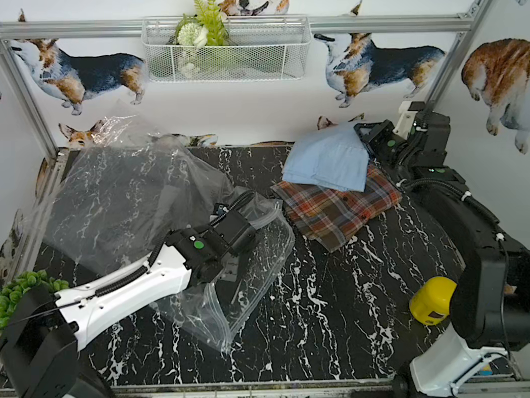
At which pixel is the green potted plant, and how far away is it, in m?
(38, 280), 0.759 m
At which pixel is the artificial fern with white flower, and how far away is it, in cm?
(199, 35), 82.9 cm
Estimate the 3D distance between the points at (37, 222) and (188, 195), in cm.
46.8
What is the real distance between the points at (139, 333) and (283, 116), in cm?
75.8
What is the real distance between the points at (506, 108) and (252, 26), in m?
0.630
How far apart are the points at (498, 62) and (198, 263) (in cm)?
88.3
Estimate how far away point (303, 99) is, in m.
1.145
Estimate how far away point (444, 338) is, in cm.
58.7
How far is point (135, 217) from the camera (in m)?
1.071
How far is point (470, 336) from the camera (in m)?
0.494
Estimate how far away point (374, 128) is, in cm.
79.7
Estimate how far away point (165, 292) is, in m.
0.538
